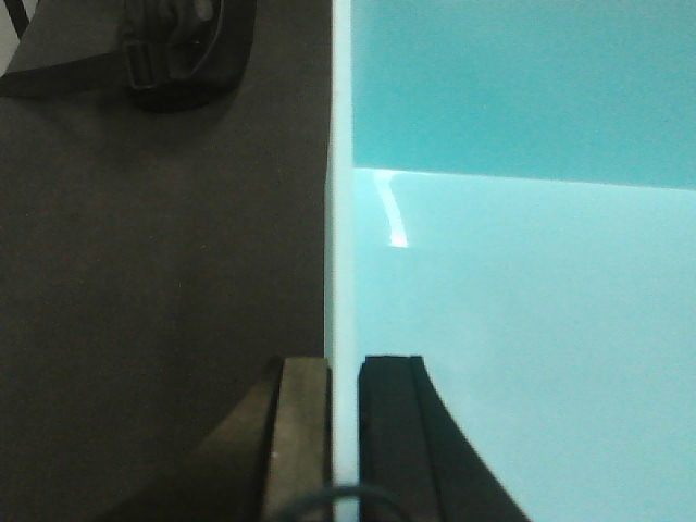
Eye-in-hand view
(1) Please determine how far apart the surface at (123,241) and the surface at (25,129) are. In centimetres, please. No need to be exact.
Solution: 18 cm
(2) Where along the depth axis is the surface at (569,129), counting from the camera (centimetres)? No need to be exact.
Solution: 23 cm
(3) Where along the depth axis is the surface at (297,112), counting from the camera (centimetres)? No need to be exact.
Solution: 61 cm
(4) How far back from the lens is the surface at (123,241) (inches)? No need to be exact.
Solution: 20 in
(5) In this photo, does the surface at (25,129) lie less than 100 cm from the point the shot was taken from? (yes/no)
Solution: yes
